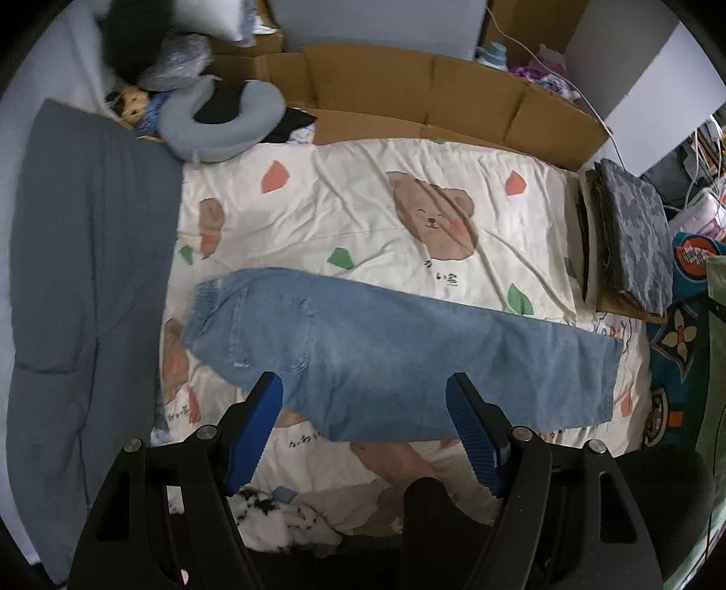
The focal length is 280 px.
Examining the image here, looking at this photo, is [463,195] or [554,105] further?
[463,195]

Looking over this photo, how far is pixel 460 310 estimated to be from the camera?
51.2 centimetres

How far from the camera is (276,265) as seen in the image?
54.8 cm

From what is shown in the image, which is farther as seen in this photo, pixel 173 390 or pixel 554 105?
pixel 173 390

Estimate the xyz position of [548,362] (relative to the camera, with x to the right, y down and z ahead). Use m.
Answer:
(0.389, 0.122, 0.478)

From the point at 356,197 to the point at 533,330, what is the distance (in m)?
0.459

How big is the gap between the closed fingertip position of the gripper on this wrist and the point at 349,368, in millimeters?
372

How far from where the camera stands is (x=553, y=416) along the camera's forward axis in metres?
0.478

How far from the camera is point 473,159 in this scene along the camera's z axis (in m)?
0.557

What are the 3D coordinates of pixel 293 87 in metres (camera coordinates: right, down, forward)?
(-0.172, -0.547, 0.539)

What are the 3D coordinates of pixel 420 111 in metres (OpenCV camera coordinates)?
(0.136, -0.441, 0.526)

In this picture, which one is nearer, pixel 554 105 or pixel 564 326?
pixel 554 105

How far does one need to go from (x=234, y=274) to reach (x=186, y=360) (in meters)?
0.227

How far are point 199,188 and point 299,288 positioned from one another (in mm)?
343

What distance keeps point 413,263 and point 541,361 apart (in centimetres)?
33.7

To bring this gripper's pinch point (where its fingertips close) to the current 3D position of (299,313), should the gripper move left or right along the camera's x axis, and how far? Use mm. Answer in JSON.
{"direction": "left", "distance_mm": 110}

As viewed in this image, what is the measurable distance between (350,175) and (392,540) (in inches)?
31.72

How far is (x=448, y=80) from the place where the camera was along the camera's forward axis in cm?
40.8

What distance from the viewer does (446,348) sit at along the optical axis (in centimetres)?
50.4

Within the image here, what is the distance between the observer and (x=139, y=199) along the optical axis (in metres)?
0.410

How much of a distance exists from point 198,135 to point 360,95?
38.2 cm

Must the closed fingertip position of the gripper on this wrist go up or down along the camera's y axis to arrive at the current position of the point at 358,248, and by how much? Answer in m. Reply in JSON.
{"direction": "up", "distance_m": 0.145}

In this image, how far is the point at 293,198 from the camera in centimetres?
54.7

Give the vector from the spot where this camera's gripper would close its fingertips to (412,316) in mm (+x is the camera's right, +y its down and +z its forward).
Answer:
(93, -12, 375)

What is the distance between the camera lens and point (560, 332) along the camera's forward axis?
1.600ft
